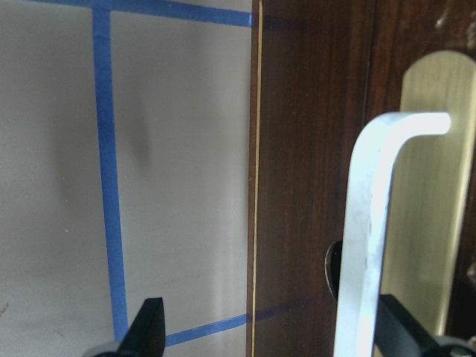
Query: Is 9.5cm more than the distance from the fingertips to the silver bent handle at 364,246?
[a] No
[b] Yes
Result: [b]
